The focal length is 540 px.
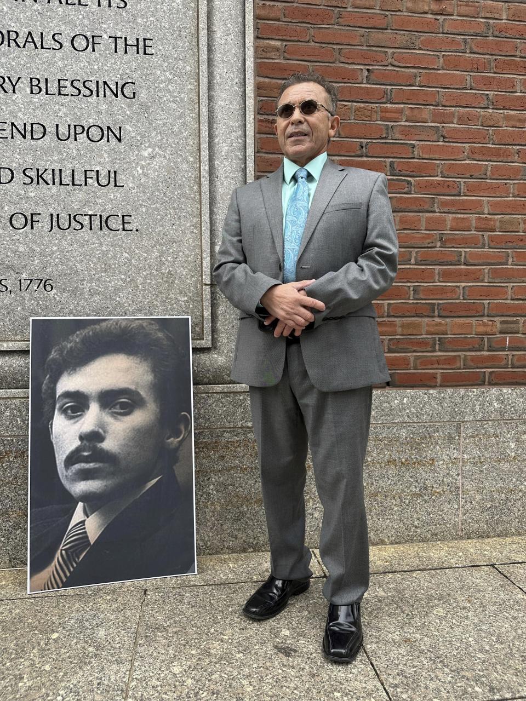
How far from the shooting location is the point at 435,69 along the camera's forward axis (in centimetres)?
326

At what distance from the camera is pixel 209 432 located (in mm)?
3115

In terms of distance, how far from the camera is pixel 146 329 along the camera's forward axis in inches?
115

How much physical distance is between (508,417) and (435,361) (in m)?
0.58

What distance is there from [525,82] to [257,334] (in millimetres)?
2548

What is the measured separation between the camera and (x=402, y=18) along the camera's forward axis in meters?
3.22

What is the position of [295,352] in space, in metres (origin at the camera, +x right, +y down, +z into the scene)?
(0.14, 0.01, 2.24)

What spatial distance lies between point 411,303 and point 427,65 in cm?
144

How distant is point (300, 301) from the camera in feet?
6.75

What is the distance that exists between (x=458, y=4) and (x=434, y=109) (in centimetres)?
64

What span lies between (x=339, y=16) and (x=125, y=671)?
138 inches

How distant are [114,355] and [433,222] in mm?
2066

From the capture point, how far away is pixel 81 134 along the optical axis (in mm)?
2982

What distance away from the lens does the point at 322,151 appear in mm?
2377

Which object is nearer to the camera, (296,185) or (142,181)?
(296,185)

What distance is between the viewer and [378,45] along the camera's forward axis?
3205mm

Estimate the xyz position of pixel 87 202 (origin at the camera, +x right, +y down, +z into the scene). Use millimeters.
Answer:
(-982, -828, 3006)

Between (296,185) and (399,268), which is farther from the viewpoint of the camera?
(399,268)

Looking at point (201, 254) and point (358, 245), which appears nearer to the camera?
point (358, 245)

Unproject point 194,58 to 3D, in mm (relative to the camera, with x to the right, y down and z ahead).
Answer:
(-387, -1656, 3053)

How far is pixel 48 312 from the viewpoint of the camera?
3014 mm
